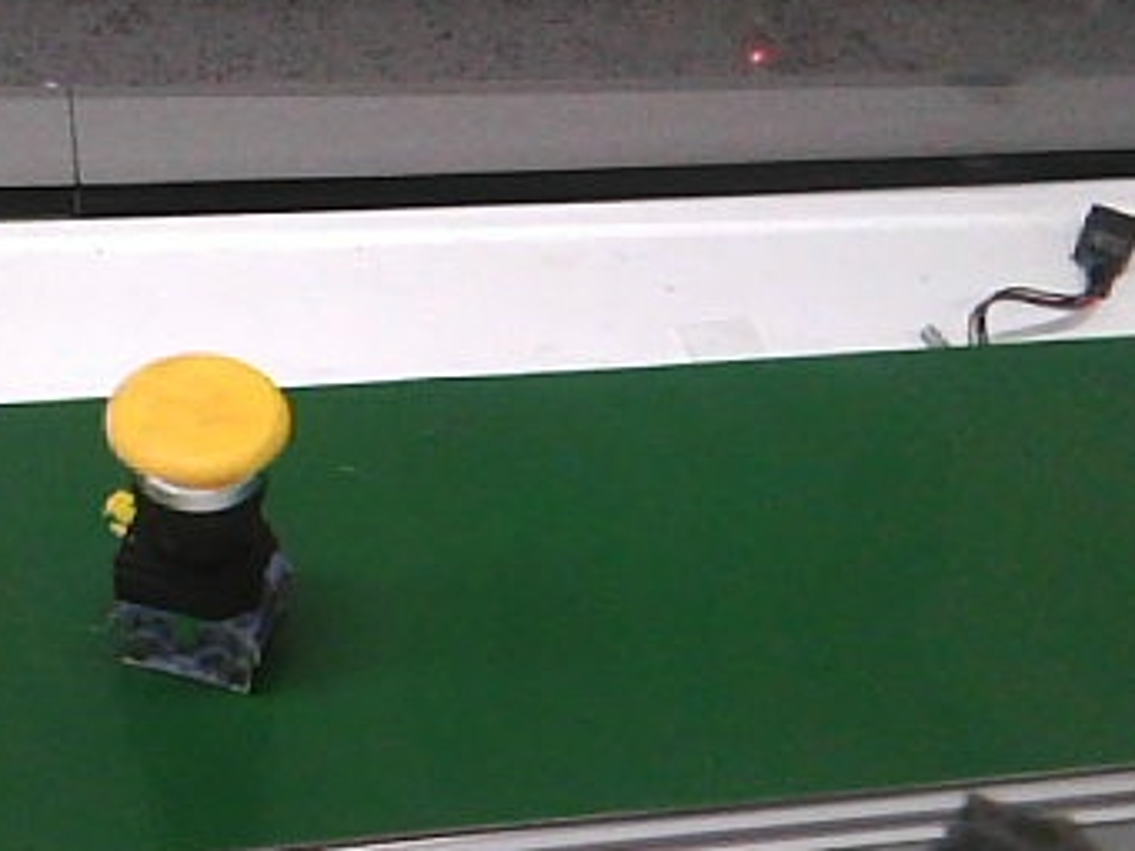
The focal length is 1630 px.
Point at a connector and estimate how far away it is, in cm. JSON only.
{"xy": [1103, 248], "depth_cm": 62.5}
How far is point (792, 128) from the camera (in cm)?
64.2
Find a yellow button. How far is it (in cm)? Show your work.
Location: (191, 418)
Endpoints: (108, 422), (288, 422)
Span in the image = 288 - 108 = 180 px
Actual span: about 3.7 cm
Depth = focal length * actual span / span in the image = 1630 * 3.7 / 180 = 33.5 cm
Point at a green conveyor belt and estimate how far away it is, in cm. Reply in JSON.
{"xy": [822, 575], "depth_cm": 41.7}
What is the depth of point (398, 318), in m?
0.585
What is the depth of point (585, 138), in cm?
63.1
